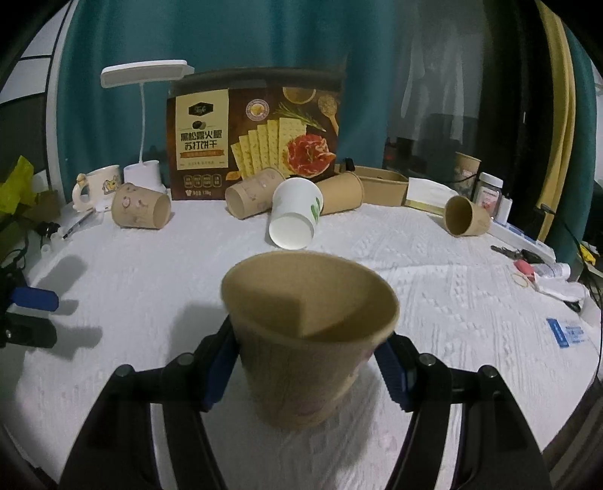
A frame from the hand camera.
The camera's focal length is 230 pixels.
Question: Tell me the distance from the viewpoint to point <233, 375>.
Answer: 14.0 cm.

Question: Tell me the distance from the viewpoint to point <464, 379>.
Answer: 6.3 cm.

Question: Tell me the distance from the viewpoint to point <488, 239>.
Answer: 36.3 cm.

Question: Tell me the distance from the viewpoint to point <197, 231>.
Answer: 31.5 cm.

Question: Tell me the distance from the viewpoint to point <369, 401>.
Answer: 12.8 cm.

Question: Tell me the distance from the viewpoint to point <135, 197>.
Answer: 27.4 cm.

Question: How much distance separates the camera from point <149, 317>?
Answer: 17.0 cm.

